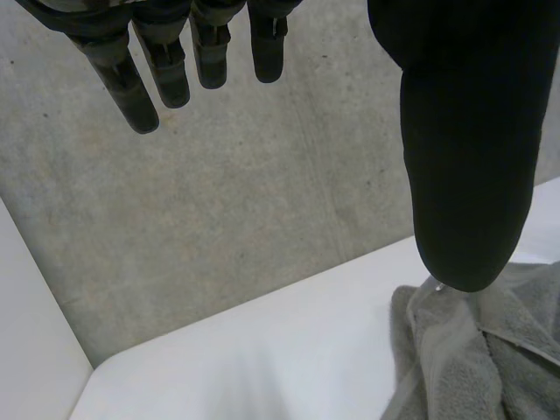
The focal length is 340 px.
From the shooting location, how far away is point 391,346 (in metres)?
0.525

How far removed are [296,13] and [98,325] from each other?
72.1 centimetres

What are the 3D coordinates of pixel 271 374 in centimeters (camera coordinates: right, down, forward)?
(-1.4, 25.5, 53.8)

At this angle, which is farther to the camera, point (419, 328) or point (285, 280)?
point (285, 280)

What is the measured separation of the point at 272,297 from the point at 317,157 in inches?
12.00

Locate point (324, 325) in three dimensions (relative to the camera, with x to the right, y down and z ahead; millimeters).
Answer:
(77, 200, 608)

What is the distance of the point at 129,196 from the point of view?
25.57 inches

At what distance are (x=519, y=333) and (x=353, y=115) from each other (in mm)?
484

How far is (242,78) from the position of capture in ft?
2.134

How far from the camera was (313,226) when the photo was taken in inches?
28.99

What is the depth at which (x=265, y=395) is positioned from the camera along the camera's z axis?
1.661 ft

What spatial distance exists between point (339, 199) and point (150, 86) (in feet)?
1.411

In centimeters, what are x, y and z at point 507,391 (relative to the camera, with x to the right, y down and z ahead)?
(23.1, 18.2, 34.7)

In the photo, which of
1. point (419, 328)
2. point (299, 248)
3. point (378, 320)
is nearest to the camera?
point (419, 328)

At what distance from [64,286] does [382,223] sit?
0.665 metres

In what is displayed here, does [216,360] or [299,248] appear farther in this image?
[299,248]

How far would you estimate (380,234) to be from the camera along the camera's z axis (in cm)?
77.3

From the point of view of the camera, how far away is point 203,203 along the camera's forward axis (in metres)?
0.679

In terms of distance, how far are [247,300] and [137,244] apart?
0.824 ft

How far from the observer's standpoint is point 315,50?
66.8 cm

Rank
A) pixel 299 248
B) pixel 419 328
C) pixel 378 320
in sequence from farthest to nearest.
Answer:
pixel 299 248, pixel 378 320, pixel 419 328

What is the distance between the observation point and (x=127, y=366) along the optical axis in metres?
0.643
